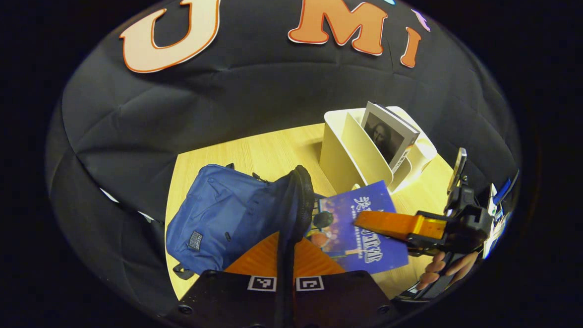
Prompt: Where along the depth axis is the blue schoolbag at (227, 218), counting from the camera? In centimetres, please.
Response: 31.1 centimetres

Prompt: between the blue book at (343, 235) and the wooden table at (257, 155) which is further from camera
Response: The wooden table

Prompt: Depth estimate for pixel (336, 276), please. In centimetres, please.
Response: 6.2 centimetres

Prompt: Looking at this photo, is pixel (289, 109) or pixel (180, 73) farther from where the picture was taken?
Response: Pixel (289, 109)

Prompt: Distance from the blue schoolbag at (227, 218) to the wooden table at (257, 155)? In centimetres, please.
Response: 30.0 centimetres

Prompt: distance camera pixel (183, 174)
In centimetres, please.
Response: 49.4 centimetres

